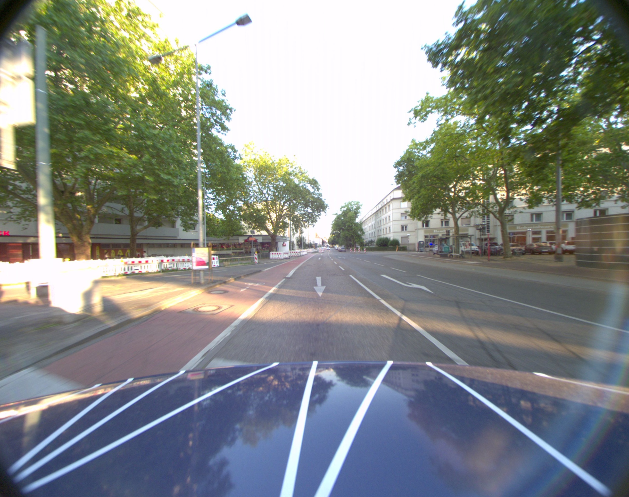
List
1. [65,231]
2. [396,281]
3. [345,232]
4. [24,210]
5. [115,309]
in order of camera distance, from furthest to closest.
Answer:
[345,232], [65,231], [24,210], [396,281], [115,309]

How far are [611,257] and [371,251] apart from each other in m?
36.2

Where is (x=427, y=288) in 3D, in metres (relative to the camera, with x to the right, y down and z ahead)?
(4.60, 1.52, 9.05)

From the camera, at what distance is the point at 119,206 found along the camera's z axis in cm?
2962

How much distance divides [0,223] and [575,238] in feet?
151

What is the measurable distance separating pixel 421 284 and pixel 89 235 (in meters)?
25.2

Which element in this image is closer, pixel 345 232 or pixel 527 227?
pixel 527 227

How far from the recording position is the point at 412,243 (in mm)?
55622

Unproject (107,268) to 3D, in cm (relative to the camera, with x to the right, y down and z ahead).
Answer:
(-1373, 115, 1459)

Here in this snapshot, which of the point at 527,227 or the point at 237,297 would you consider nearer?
the point at 237,297

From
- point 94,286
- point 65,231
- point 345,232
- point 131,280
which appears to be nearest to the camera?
point 94,286

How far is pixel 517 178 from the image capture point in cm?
2313

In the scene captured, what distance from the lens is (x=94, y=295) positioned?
4829 mm

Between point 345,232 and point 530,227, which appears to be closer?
point 530,227

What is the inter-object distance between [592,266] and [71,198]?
31.6 m

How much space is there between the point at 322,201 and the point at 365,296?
94.9ft

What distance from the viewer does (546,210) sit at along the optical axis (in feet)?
126

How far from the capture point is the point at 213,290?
8.67 meters

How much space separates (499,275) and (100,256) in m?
40.9

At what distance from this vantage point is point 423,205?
90.3 ft

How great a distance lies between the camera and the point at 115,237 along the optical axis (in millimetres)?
29540

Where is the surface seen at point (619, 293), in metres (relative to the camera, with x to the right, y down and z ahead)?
(10.74, 1.50, 7.80)

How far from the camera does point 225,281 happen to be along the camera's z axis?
428 inches
